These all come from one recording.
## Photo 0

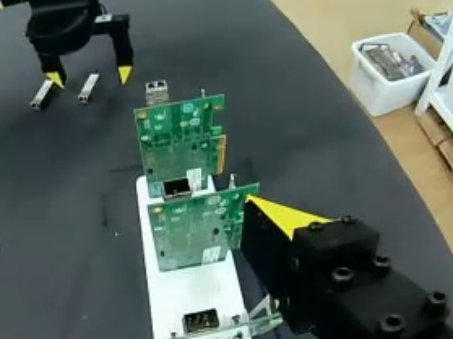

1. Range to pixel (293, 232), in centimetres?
It's about 9.0 centimeters away.
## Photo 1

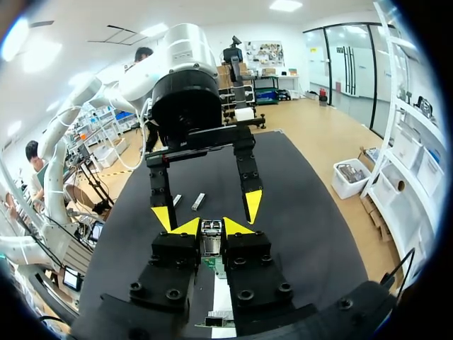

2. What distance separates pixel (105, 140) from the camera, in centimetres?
I'd estimate 308.4 centimeters.
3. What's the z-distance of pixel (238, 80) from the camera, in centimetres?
Depth: 191.7 centimeters.
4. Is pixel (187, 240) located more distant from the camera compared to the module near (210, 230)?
No
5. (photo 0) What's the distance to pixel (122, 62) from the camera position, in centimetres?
40.9 centimeters from the camera.
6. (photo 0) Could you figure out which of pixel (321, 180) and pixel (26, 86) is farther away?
Pixel (26, 86).
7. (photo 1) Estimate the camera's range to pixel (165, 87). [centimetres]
It's 11.1 centimeters away.
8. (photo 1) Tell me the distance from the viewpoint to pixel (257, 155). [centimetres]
Estimated at 50.7 centimeters.
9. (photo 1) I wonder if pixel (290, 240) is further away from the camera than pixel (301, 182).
No
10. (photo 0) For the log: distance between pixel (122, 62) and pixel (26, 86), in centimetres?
16.4 centimeters
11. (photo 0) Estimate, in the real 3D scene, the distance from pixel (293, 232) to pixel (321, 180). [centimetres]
30.0 centimeters
